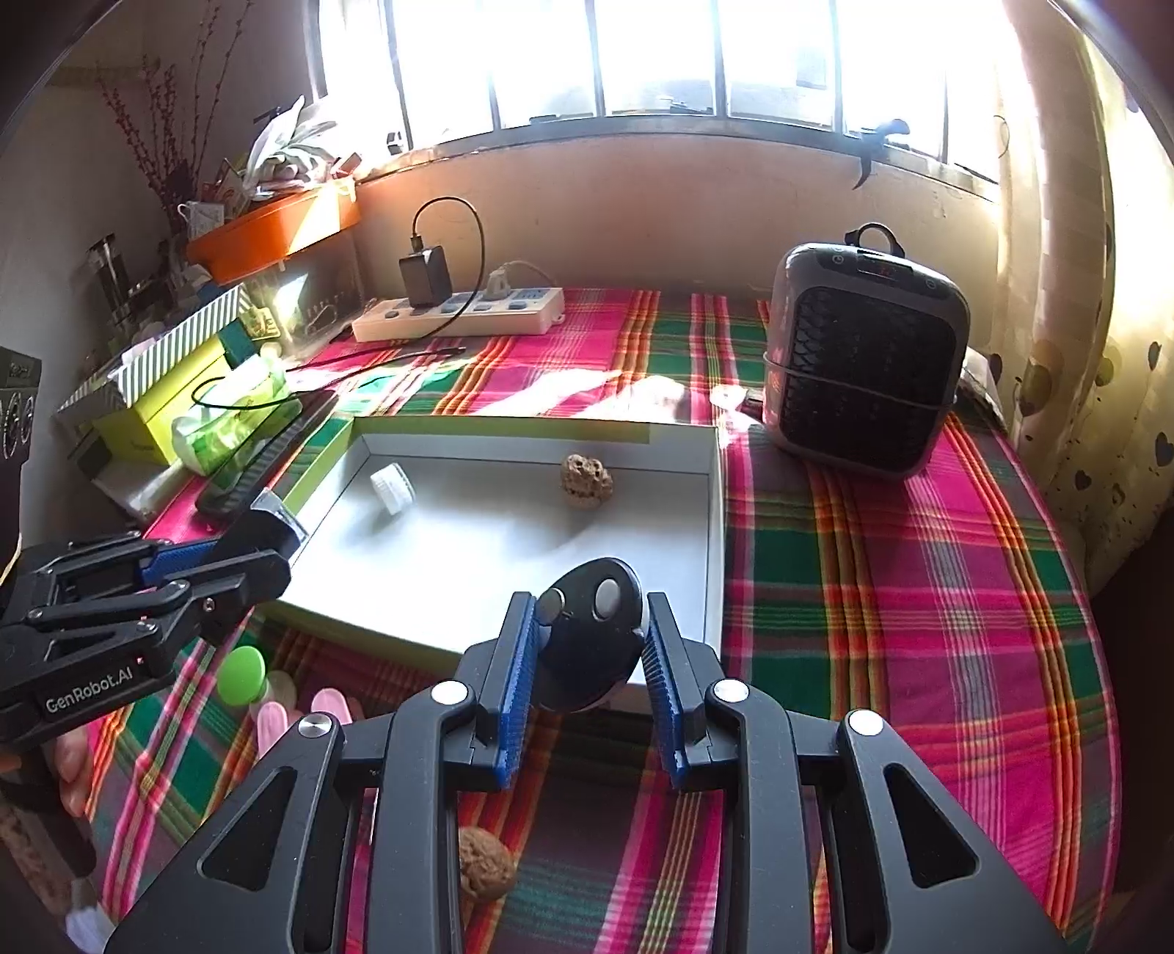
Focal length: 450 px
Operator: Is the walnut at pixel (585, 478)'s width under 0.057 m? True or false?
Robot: True.
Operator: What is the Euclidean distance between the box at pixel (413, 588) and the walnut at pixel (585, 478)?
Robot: I'd say 0.106 m.
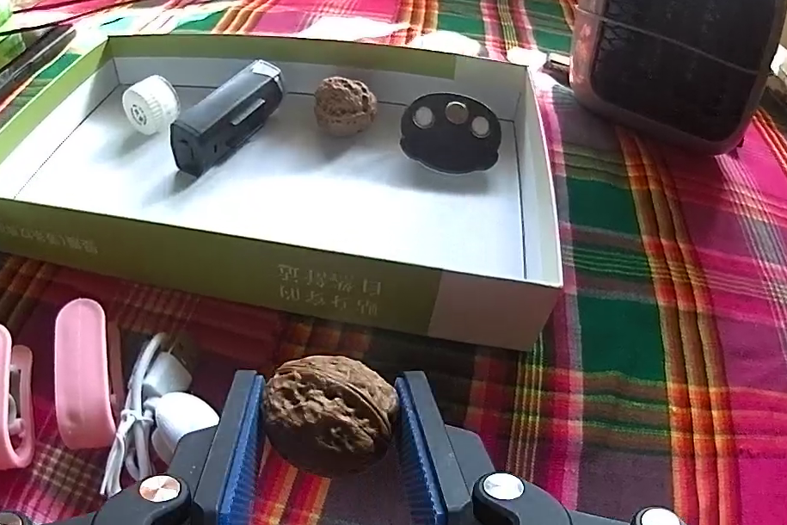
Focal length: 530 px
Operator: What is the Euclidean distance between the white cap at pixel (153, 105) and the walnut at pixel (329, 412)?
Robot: I'd say 0.196 m.
